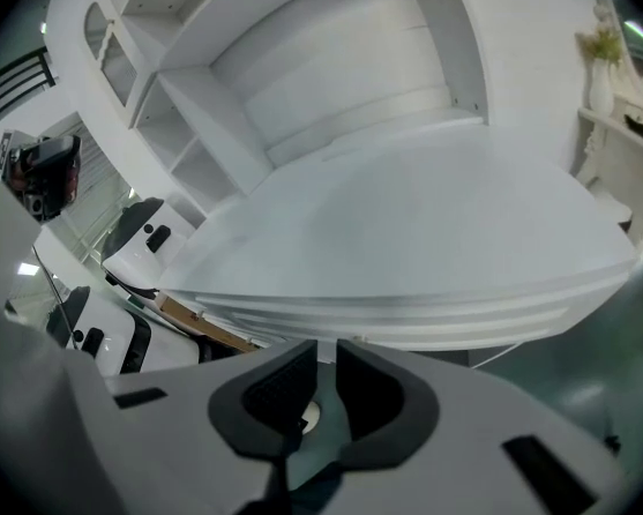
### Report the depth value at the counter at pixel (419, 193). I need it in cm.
18.3 centimeters

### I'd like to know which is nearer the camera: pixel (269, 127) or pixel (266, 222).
pixel (266, 222)

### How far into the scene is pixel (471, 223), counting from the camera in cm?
12.7 centimeters

